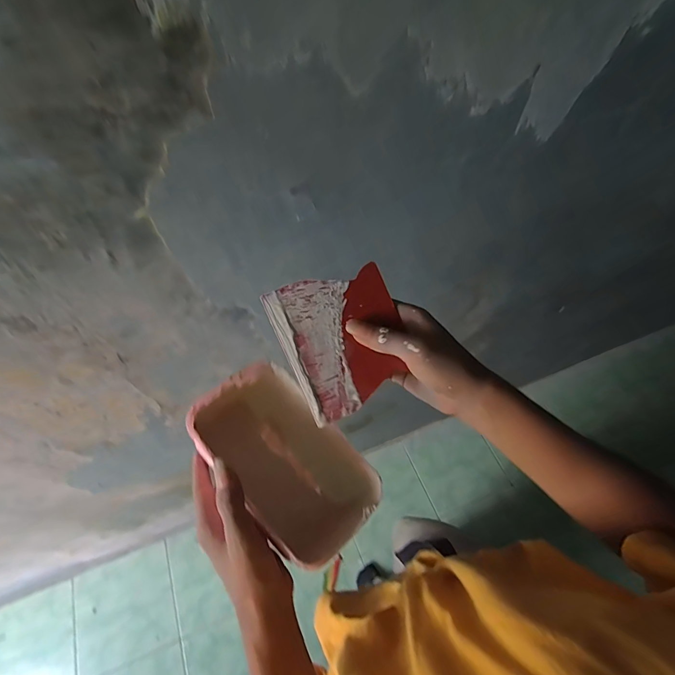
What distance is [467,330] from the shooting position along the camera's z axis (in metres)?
0.791

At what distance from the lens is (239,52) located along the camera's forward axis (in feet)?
0.925

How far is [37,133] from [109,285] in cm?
15.6

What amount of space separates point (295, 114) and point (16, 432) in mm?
567

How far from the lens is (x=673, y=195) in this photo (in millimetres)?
1265

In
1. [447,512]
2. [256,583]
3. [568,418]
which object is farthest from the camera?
[568,418]

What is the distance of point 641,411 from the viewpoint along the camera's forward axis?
1.599m

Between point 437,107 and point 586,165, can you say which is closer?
point 437,107

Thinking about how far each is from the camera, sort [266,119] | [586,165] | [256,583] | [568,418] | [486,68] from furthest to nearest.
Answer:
[568,418] → [586,165] → [486,68] → [266,119] → [256,583]

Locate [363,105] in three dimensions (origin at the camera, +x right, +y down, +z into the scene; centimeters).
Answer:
(2.4, -21.0, 34.8)

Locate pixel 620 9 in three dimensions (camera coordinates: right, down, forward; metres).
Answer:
(0.271, -0.314, 0.368)

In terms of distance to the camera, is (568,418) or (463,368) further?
(568,418)

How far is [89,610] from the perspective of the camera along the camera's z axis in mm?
1176

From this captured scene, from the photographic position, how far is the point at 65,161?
29.4cm

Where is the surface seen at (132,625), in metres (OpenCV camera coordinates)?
(-0.641, 0.899, 1.157)

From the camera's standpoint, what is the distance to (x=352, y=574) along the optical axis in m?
1.201

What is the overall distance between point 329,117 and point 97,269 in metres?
0.268

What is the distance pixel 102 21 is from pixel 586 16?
16.20 inches

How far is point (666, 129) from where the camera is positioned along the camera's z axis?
0.565 meters

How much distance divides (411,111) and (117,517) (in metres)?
1.108

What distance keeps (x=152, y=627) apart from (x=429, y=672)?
1292 millimetres

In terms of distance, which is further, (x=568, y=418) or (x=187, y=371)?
(x=568, y=418)

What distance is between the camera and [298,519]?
0.384m
